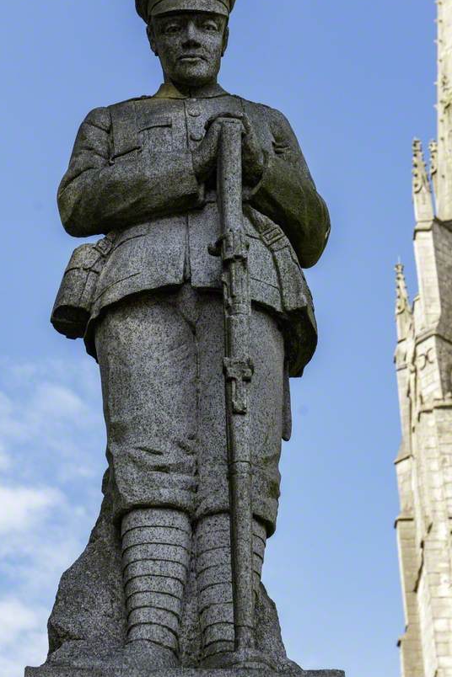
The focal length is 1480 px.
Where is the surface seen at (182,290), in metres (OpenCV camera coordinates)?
(-0.15, -0.17, 5.21)

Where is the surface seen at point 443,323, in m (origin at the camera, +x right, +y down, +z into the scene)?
(7.44, -0.50, 50.82)

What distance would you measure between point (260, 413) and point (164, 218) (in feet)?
2.81

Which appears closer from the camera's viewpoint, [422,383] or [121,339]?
[121,339]

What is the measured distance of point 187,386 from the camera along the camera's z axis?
16.7 ft

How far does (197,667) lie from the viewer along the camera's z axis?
4.69m

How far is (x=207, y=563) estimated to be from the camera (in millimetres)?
4799

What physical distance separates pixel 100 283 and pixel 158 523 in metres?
0.97

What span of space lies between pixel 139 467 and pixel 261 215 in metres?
1.15

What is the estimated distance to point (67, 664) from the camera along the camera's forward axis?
4.52m

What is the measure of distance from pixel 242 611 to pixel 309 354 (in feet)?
4.12

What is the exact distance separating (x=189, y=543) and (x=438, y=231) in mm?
49930

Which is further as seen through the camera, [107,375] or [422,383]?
[422,383]

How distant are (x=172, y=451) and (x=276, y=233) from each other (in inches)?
38.4

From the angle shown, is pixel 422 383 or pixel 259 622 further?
pixel 422 383

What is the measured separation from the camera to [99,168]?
5525 millimetres

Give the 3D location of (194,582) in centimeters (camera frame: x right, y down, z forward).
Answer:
(-10, 81, 486)

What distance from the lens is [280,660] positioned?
4.75 meters

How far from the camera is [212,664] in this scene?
456 cm

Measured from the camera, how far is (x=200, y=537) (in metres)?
4.86

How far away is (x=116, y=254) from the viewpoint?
17.5 ft
